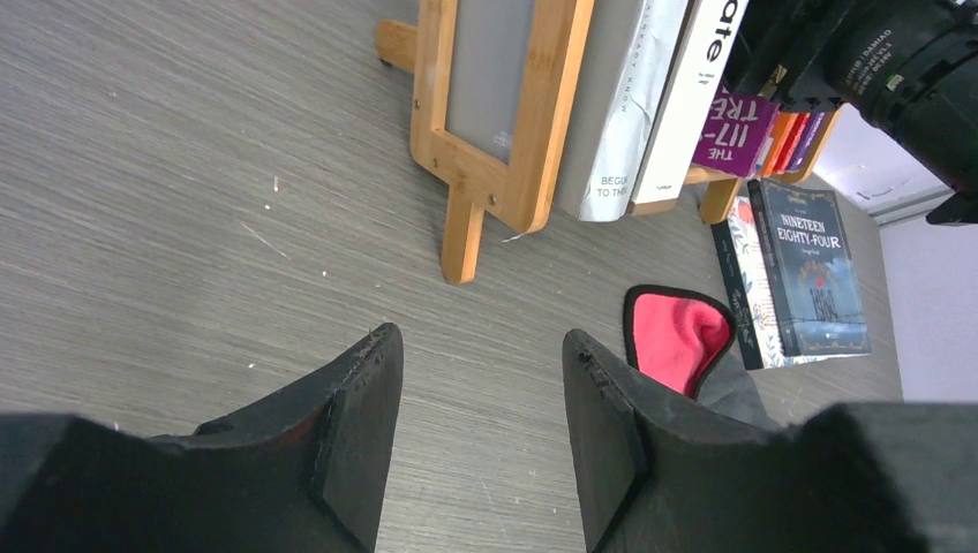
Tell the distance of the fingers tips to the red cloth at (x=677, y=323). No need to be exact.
It measures 38cm.
